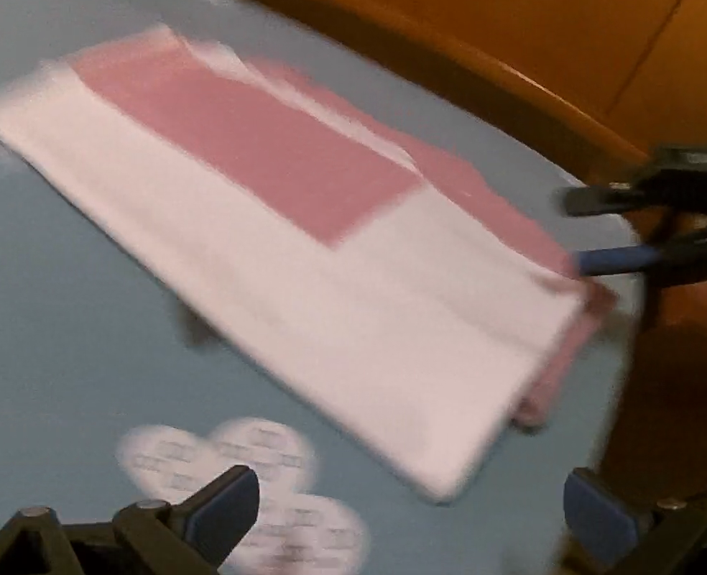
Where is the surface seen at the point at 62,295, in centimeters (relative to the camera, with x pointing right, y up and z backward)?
(-15.7, 0.0, -26.1)

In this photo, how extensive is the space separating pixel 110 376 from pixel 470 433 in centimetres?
17.8

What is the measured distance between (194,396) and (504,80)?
0.488 metres

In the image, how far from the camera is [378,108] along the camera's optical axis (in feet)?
1.751

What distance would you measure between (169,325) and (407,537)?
0.158 meters

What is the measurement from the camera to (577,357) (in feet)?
1.125

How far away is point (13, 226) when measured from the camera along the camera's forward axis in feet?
0.931

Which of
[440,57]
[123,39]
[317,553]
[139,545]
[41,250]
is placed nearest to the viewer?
[139,545]

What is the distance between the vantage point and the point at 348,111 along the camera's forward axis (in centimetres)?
49.5

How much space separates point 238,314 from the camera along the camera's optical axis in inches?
10.87

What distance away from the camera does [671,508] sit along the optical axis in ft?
0.275

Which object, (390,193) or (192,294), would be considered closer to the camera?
(192,294)

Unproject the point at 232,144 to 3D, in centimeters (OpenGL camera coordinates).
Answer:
(-8.8, 10.3, -37.2)

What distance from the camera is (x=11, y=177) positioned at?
0.314 m

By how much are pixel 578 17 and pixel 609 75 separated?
0.242 ft

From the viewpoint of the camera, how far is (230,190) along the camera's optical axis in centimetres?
33.7

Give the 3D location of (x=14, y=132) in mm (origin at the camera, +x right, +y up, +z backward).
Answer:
(-263, 126, -343)

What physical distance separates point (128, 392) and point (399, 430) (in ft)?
0.429

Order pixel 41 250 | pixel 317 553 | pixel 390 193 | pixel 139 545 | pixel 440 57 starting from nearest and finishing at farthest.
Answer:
pixel 139 545 → pixel 317 553 → pixel 41 250 → pixel 390 193 → pixel 440 57

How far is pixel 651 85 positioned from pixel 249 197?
0.437 m

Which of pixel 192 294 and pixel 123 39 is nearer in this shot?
pixel 192 294

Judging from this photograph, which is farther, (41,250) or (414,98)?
(414,98)

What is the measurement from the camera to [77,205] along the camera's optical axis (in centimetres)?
30.7
